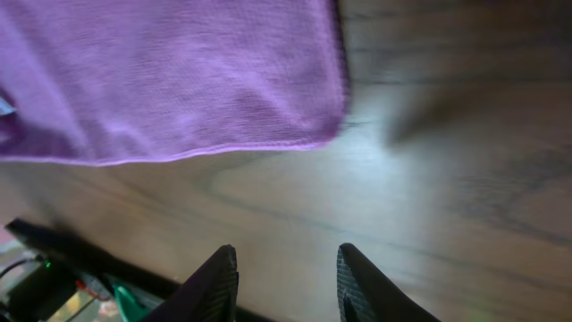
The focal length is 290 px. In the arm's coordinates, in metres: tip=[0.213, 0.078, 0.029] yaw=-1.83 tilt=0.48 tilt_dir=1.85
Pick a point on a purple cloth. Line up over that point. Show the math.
Purple cloth: pixel (152, 80)
Spot straight below the gripper: (324, 183)
Gap right in the picture ≈ -0.088 m
Gap up in the picture ≈ 0.031 m
Picture right, in the arm's axes = (cos(yaw), sin(yaw)) = (cos(-1.83), sin(-1.83)) = (-0.256, -0.967)
Picture up, in the arm's axes = (-sin(yaw), cos(yaw)) = (0.967, -0.256)
Move = gap right × picture right + gap up × picture up = -0.088 × (-0.256, -0.967) + 0.031 × (0.967, -0.256) = (0.053, 0.077) m
New position = tip + move = (0.213, 0.078) + (0.053, 0.077) = (0.266, 0.155) m
Distance to move = √(0.053² + 0.077²) = 0.093 m
Lined up before the move (within 0.02 m)? 0.093 ≥ 0.02, so no
